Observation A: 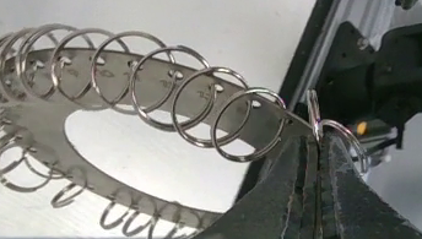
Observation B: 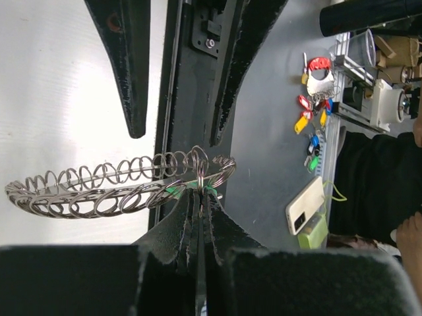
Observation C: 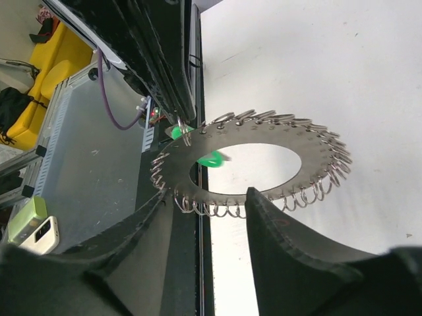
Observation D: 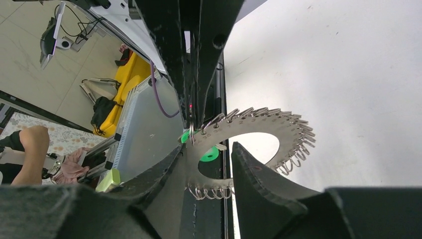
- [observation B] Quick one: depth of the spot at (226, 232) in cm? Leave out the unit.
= 8.8
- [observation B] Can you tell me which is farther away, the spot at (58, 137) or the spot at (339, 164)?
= spot at (339, 164)
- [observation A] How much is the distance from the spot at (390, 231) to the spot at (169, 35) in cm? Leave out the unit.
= 41.8
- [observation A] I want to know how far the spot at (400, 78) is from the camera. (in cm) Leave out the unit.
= 48.7
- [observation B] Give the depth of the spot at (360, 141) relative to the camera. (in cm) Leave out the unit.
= 101.7
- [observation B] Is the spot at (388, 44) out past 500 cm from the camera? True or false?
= false
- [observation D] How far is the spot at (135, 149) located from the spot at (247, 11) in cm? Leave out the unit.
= 58.5
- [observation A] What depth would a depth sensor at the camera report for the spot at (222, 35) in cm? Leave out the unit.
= 51.6
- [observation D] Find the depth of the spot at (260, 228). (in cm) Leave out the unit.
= 6.5
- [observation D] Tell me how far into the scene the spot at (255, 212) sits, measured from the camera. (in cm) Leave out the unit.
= 7.1
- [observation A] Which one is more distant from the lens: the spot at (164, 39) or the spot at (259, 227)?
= spot at (164, 39)
